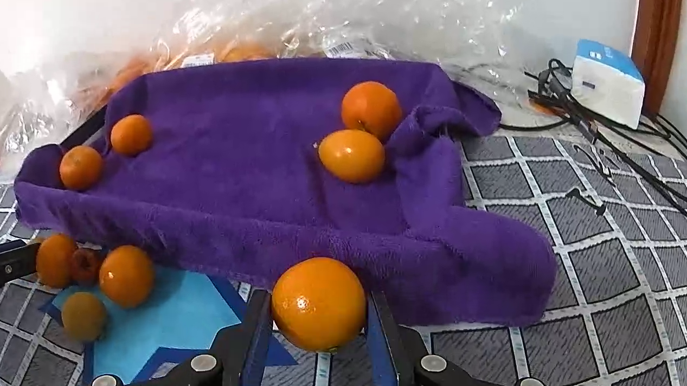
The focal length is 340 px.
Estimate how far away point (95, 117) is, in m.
0.280
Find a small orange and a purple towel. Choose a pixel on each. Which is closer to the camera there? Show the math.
Small orange: at (319, 300), depth ≈ 10.2 cm
Purple towel: at (231, 194), depth ≈ 20.5 cm
Depths: 10.2 < 20.5
Closer: small orange
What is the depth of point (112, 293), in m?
0.144
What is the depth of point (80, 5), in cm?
38.2
